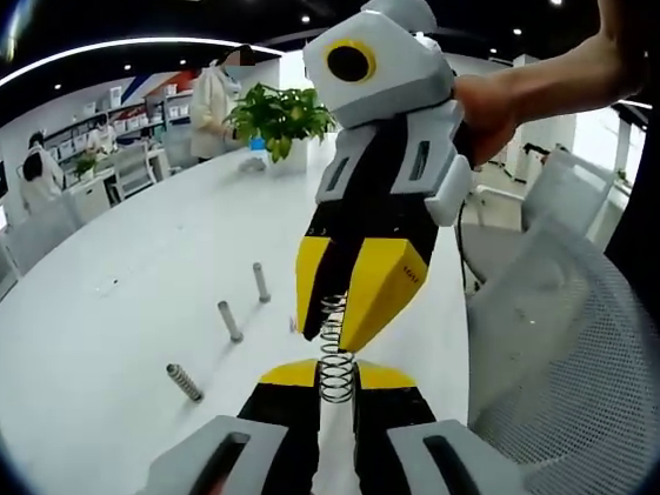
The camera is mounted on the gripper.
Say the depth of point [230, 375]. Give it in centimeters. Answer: About 22.7 cm.
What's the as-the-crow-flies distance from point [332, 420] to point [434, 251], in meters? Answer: About 0.331 m.
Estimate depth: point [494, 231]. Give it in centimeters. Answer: About 103.6 cm.
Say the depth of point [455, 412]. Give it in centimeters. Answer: About 17.9 cm.
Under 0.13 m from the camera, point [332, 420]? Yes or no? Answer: No.
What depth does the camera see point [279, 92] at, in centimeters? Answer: About 68.6 cm.
